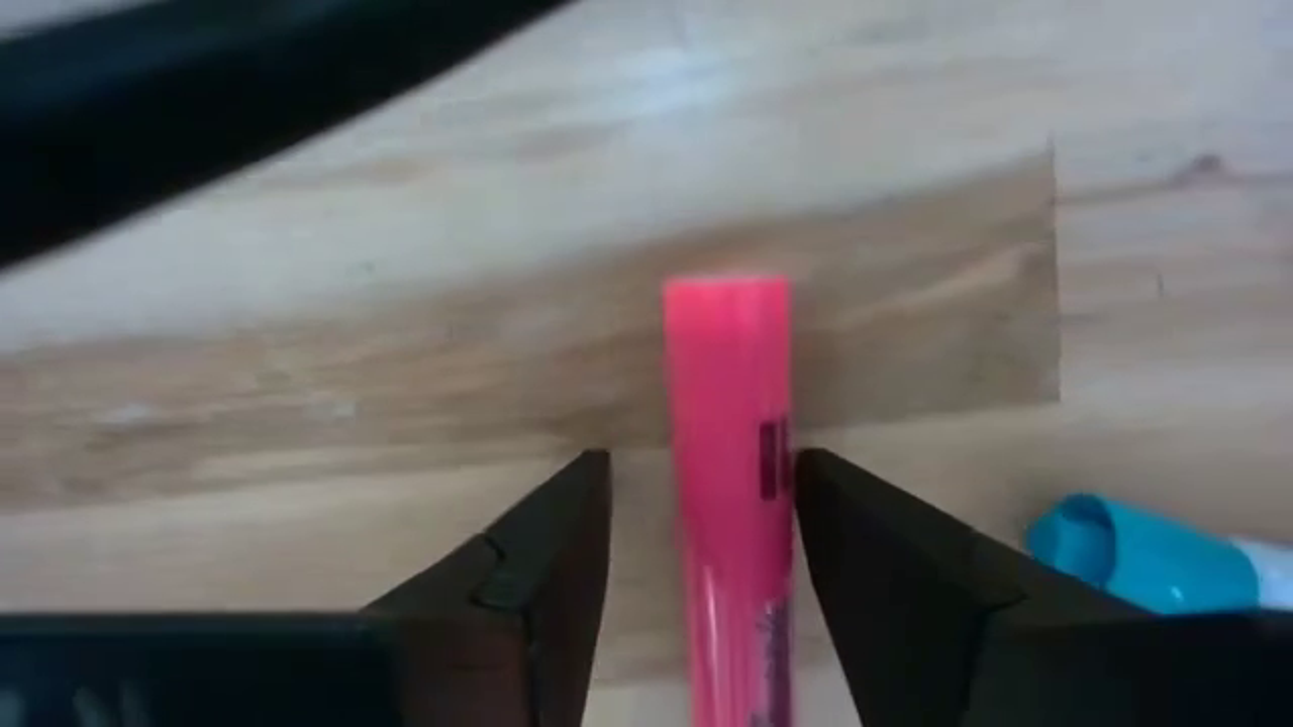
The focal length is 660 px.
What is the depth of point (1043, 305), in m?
0.106
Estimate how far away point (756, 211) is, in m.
0.105
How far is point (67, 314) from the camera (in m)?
0.112
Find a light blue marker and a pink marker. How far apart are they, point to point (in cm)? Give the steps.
Light blue marker: pixel (1142, 556), depth ≈ 9.8 cm
Pink marker: pixel (730, 485), depth ≈ 10.3 cm
Offset across the image ≈ 6.3 cm
Depth offset = 10.3 - 9.8 = 0.5 cm
Total distance = √(offset across the image² + depth offset²) = √(6.3² + 0.5²) = 6.3 cm
